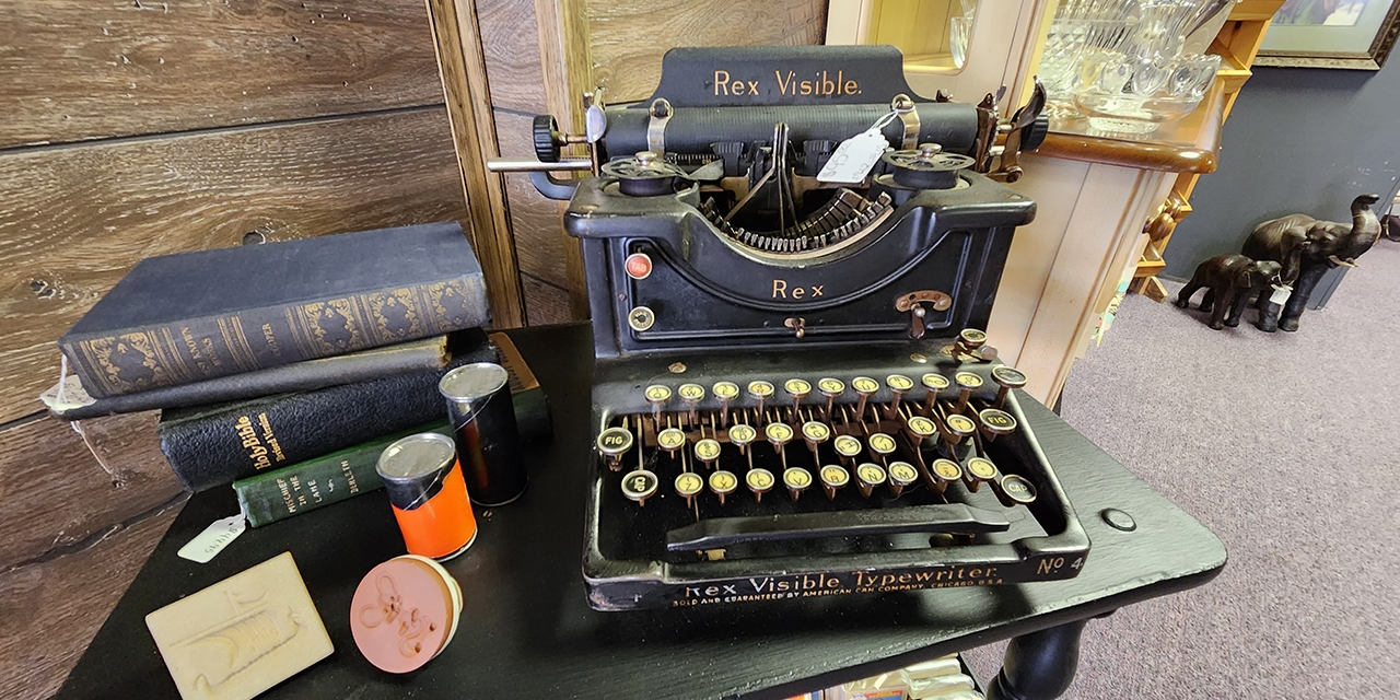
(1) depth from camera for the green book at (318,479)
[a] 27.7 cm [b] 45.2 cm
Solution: [b]
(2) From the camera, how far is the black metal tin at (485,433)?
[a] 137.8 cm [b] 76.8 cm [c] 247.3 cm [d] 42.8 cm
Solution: [d]
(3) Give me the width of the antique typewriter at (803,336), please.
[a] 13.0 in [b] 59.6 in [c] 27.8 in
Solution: [a]
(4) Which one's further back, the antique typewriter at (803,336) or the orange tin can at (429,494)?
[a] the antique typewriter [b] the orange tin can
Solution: [a]
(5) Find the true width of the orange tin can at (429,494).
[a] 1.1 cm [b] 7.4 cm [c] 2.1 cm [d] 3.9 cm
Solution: [d]
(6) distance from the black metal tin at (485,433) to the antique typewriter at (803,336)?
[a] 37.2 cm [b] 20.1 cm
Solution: [b]
